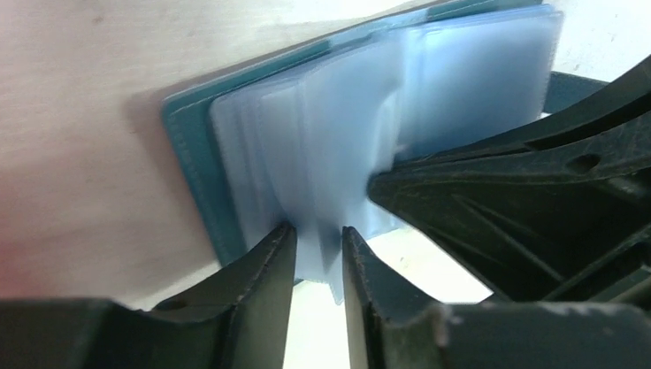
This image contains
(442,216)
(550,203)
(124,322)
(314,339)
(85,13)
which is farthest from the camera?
(314,339)

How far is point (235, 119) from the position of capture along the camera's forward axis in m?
0.119

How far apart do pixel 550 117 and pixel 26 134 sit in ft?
0.546

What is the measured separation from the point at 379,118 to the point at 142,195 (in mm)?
86

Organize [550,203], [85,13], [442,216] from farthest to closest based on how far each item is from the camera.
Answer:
1. [442,216]
2. [550,203]
3. [85,13]

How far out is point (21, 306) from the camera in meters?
0.033

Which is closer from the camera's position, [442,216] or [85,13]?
[85,13]

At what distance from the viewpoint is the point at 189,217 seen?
132 mm

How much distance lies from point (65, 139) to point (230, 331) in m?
0.074

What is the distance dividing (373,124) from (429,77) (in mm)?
30

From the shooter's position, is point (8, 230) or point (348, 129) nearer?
point (8, 230)

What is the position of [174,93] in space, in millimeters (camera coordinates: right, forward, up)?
(-43, 110, 26)

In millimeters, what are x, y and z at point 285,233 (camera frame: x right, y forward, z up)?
(-14, 132, -17)

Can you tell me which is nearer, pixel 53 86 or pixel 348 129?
pixel 53 86

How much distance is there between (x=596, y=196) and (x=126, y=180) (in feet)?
0.469

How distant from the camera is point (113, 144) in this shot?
10.7 cm

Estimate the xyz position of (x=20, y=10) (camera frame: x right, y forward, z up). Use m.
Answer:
(-0.067, 0.084, 0.038)

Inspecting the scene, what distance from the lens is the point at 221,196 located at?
13.4 centimetres

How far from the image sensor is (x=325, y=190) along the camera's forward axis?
0.144m

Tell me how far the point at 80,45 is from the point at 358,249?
3.49 inches

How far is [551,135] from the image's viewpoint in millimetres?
133

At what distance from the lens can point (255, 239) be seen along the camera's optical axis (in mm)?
148

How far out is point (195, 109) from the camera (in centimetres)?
11.5
